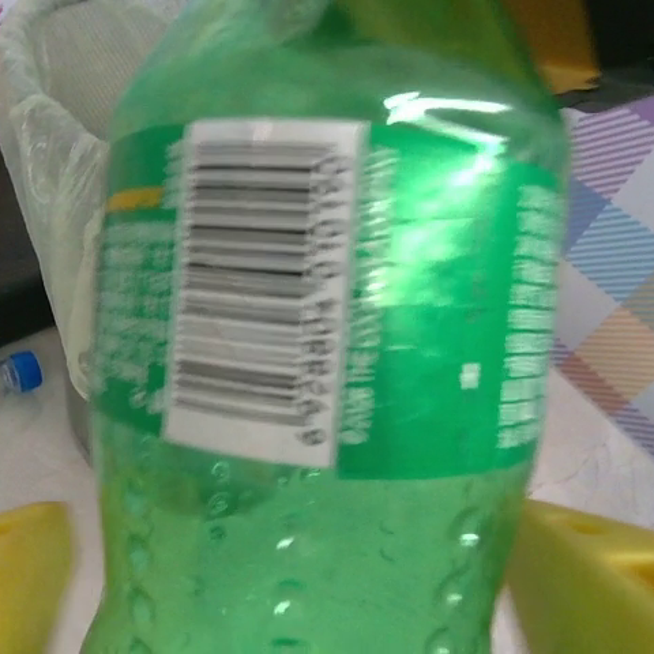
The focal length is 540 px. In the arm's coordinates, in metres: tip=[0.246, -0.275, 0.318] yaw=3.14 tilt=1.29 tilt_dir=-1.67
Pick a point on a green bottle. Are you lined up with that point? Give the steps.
Green bottle: pixel (315, 341)
Spot straight below the gripper: (284, 531)
Offset right in the image ≈ -0.009 m (as if seen from straight overhead; perspective puts the point's pixel right of the landing spot)
Offset up in the image ≈ 0.003 m
Image right, in the arm's axes = (cos(yaw), sin(yaw)) = (cos(3.14), sin(3.14)) = (-1.000, 0.002)
Image up, in the arm's axes = (-sin(yaw), cos(yaw)) = (-0.002, -1.000)
Move = offset right × image right + offset up × image up = -0.009 × (-1.000, 0.002) + 0.003 × (-0.002, -1.000) = (0.009, -0.003) m
Target = tip + move = (0.246, -0.275) + (0.009, -0.003) = (0.255, -0.278) m
Length of the move = √(0.009² + (-0.003)²) = 0.009 m
Lined up (within 0.02 m)? 0.009 < 0.02, so yes
